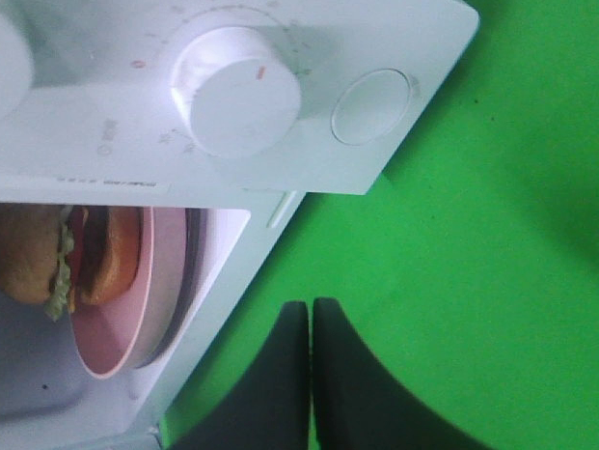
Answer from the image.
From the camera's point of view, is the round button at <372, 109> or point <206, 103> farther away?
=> The round button at <372, 109>.
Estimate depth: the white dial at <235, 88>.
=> 131 mm.
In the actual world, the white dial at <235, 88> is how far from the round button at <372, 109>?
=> 68 mm.
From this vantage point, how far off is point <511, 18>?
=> 184 mm.
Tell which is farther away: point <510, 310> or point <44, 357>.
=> Point <44, 357>.
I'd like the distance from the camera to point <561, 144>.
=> 168 mm.
